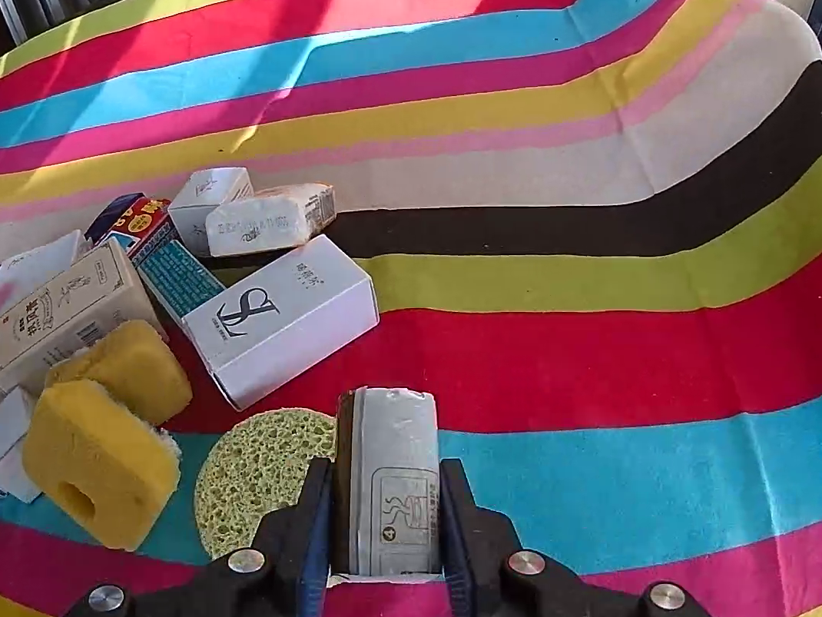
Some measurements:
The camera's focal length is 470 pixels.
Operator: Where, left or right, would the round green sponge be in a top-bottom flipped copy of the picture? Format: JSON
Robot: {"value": "left"}
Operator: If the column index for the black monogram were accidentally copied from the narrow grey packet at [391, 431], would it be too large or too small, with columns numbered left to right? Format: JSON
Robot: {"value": "too large"}
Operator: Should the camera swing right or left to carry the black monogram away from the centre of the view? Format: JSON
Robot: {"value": "right"}
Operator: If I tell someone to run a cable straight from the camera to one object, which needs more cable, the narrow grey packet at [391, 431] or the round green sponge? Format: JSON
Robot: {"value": "the round green sponge"}
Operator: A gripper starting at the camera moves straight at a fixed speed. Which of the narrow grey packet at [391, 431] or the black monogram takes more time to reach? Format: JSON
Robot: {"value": "the black monogram"}
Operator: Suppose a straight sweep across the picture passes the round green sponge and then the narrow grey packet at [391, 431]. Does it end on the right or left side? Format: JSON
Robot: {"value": "right"}
